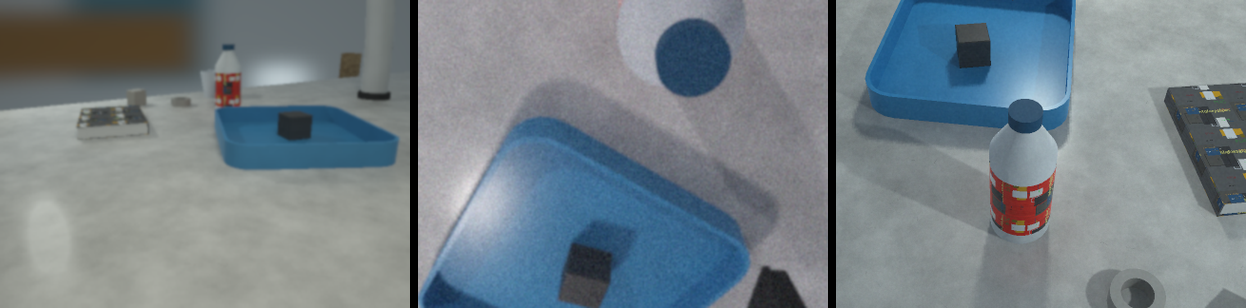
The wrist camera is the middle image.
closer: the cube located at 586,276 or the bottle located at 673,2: The bottle.
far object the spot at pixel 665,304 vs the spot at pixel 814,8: The spot at pixel 665,304.
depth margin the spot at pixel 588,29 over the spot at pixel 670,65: 0.15 m.
